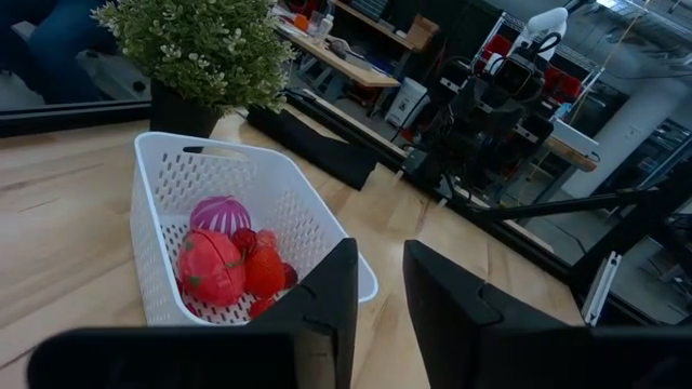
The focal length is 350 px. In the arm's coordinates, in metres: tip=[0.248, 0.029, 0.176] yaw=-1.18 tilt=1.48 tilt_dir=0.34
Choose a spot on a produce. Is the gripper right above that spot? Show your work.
Produce: at (210, 260)
Spot straight below the gripper: below the image
Gap right in the image ≈ -0.054 m
Gap up in the image ≈ 0.123 m
Image right, in the arm's axes = (cos(yaw), sin(yaw)) = (cos(-1.18), sin(-1.18)) = (0.381, -0.925)
Image up, in the arm's axes = (-sin(yaw), cos(yaw)) = (0.925, 0.381)
Move = gap right × image right + gap up × image up = -0.054 × (0.381, -0.925) + 0.123 × (0.925, 0.381) = (0.093, 0.097) m
Goal = tip + move = (0.248, 0.029) + (0.093, 0.097) = (0.341, 0.126) m
Length of the move = √(0.093² + 0.097²) = 0.134 m
Lined up (within 0.02 m)? 0.134 ≥ 0.02, so no
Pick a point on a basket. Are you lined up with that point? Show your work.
Basket: at (251, 173)
Spot straight below the gripper: below the image
Gap right in the image ≈ -0.062 m
Gap up in the image ≈ 0.243 m
Image right, in the arm's axes = (cos(yaw), sin(yaw)) = (cos(-1.18), sin(-1.18)) = (0.381, -0.925)
Image up, in the arm's axes = (-sin(yaw), cos(yaw)) = (0.925, 0.381)
Move = gap right × image right + gap up × image up = -0.062 × (0.381, -0.925) + 0.243 × (0.925, 0.381) = (0.201, 0.150) m
Goal = tip + move = (0.248, 0.029) + (0.201, 0.150) = (0.449, 0.179) m
Length of the move = √(0.201² + 0.150²) = 0.251 m
Lined up (within 0.02 m)? 0.251 ≥ 0.02, so no
